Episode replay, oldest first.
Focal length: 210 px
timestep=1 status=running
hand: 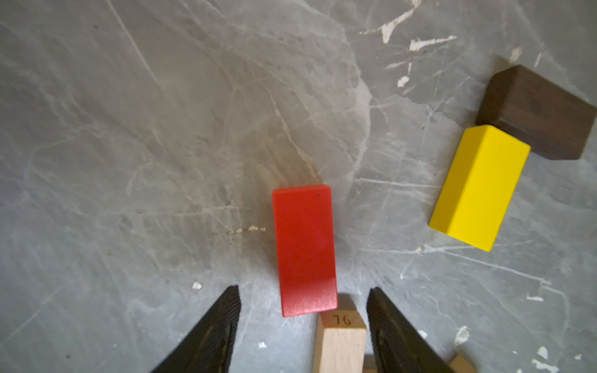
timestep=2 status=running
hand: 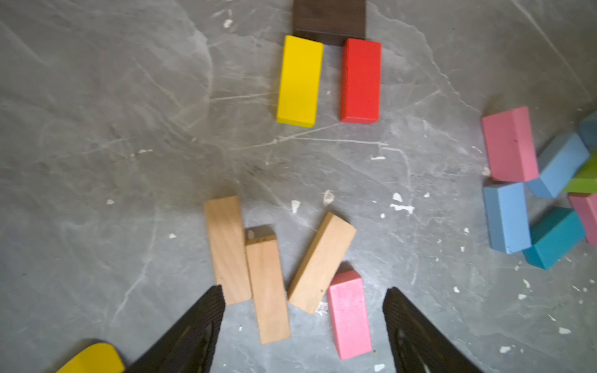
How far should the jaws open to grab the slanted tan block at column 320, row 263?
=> 29 mm
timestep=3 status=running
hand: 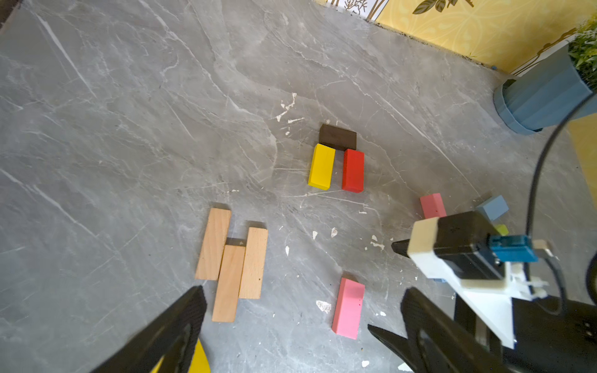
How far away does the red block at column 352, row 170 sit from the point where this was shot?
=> 320 mm
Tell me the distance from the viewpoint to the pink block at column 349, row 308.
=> 263 mm
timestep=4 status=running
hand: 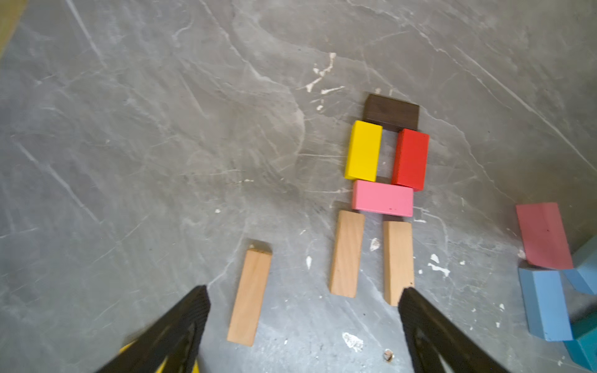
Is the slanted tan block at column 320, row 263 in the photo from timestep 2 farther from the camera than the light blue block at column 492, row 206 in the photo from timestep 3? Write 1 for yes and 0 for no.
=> 0
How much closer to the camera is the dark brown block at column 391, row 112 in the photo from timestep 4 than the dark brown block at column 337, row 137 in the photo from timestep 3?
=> 94 mm
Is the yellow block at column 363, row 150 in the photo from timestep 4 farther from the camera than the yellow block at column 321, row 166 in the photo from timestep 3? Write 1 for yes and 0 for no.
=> 0
